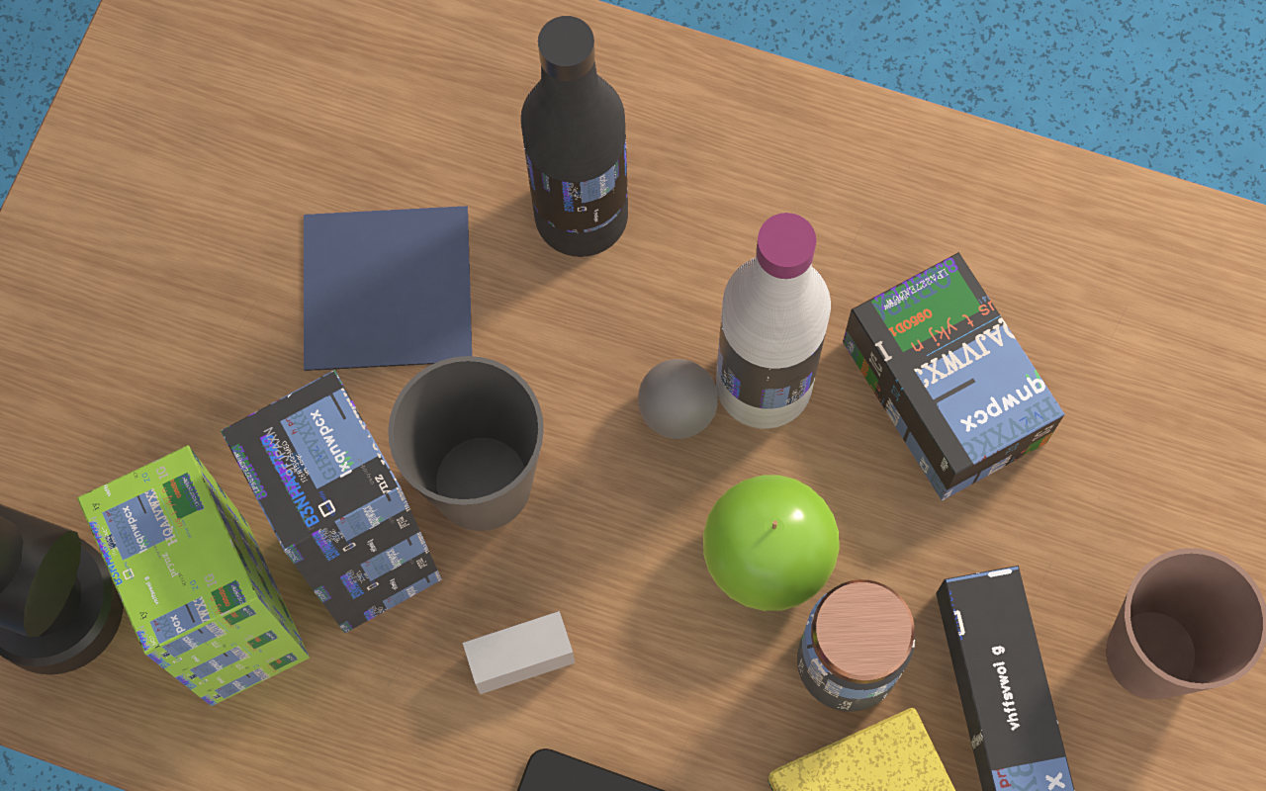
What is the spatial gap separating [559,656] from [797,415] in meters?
0.214

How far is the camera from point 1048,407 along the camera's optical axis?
1.187 meters

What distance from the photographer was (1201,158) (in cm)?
229.6

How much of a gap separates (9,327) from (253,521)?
20.4 cm

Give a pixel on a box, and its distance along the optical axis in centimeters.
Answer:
[333,501], 102.0 centimeters

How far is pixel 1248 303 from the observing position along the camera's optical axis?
1.270 meters

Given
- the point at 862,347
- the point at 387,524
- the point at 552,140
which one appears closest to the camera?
the point at 387,524

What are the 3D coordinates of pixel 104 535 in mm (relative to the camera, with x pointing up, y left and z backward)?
(-73, 276, -1059)

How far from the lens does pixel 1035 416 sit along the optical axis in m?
1.186

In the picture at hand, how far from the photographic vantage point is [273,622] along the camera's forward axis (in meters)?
1.102

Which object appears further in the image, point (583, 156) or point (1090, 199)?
point (1090, 199)

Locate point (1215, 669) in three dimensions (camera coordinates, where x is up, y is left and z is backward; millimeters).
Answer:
(-156, -330, -1150)

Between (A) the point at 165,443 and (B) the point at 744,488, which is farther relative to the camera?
(A) the point at 165,443

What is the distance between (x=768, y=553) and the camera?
1150 millimetres

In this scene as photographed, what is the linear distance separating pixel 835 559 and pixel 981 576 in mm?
86

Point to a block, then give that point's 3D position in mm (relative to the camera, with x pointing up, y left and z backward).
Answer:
(519, 653), at (-149, 65, -1171)

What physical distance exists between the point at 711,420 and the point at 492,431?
0.134 metres

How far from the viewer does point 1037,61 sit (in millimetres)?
2336

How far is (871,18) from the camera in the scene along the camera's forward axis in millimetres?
2355
